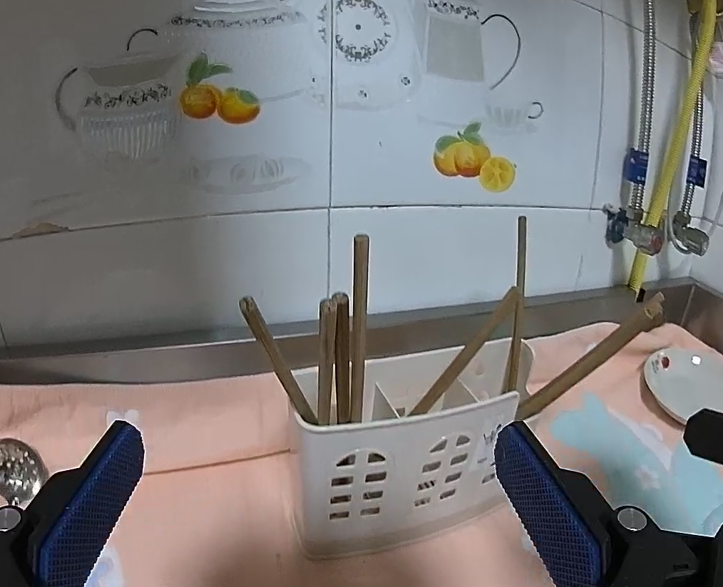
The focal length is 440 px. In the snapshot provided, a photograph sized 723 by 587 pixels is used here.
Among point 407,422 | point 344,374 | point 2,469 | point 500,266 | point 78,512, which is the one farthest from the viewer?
point 500,266

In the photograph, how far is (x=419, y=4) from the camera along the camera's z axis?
33.3 centimetres

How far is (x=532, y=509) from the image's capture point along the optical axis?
89mm

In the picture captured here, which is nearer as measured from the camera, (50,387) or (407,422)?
(407,422)

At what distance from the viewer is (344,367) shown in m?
0.206

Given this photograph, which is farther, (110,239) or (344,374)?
(110,239)

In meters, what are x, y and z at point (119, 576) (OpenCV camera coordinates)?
(-0.179, 0.218, 0.246)

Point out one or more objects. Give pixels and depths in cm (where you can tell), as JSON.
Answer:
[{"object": "yellow hose", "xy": [683, 120]}, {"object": "counter", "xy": [85, 359], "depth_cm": 33.3}]

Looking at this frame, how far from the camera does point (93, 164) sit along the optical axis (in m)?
0.300

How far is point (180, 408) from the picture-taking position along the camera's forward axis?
1.200 ft

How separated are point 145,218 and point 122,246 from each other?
32 millimetres

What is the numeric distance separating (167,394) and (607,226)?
0.549 meters

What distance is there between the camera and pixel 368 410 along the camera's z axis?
0.308 metres

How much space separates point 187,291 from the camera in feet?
1.217

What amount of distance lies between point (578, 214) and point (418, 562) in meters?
0.417

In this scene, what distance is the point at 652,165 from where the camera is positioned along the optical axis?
49.2 centimetres

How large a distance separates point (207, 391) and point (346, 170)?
0.234m

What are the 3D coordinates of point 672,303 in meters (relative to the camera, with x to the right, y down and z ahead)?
(0.515, 0.014, 0.591)
